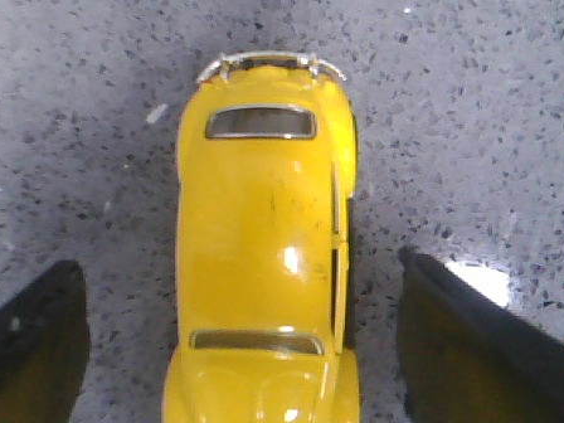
does the gripper's pointing line pass within 4 centimeters of the beetle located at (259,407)
Return JSON. Answer: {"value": true}
